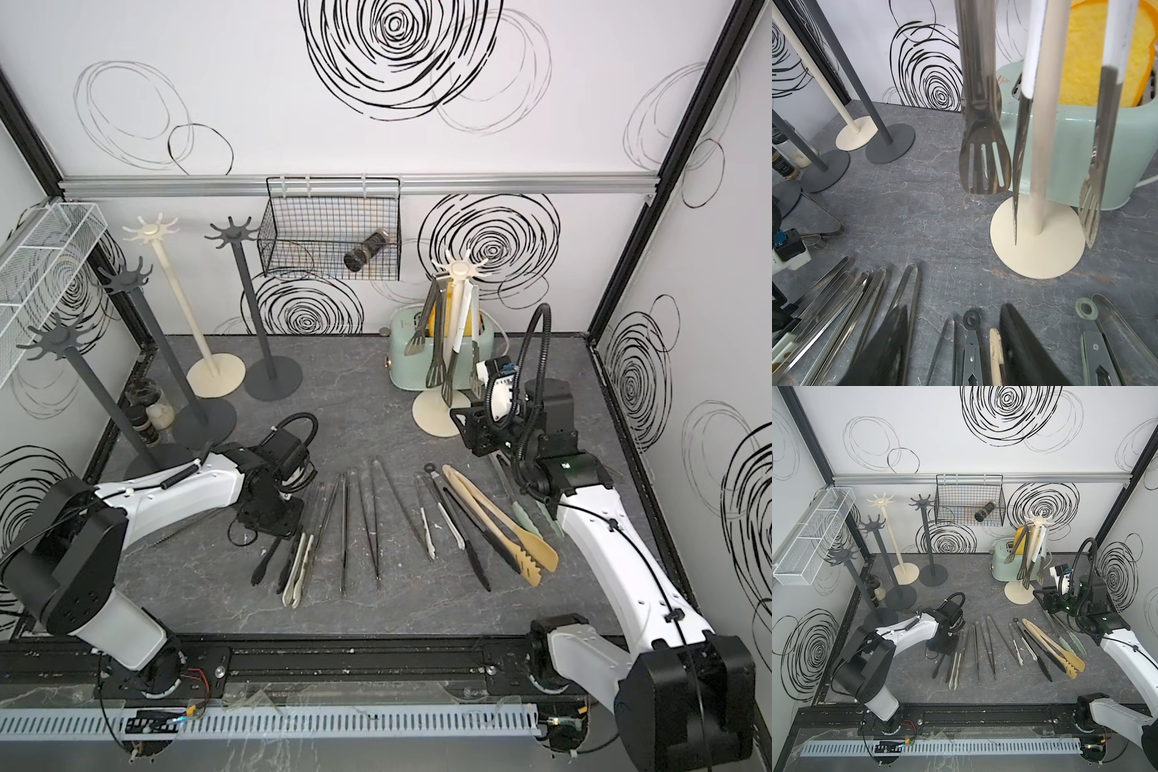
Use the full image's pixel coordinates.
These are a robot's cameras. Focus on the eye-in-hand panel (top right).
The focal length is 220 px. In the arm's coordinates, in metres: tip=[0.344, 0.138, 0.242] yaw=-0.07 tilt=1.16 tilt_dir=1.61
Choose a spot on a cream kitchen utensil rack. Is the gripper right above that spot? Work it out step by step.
Cream kitchen utensil rack: at (1041, 133)
Where the gripper would land: (995, 356)
Offset right in the picture: about 0.072 m
Offset up in the picture: about 0.138 m
Picture right, in the arm's axes = (cos(yaw), sin(yaw)) = (cos(-0.07), sin(-0.07)) = (0.998, -0.070)
Picture up, in the arm's axes = (-sin(yaw), cos(yaw)) = (0.070, 0.998)
Move = offset right * picture right + offset up * picture up = 0.072 * (0.998, -0.070) + 0.138 * (0.070, 0.998) = (0.082, 0.133) m
New position = tip + move = (0.344, 0.138) + (0.082, 0.133) = (0.426, 0.271) m
Length of the move = sqrt(0.082^2 + 0.133^2) = 0.156 m
Lined up (within 0.02 m)? 0.156 >= 0.02, so no
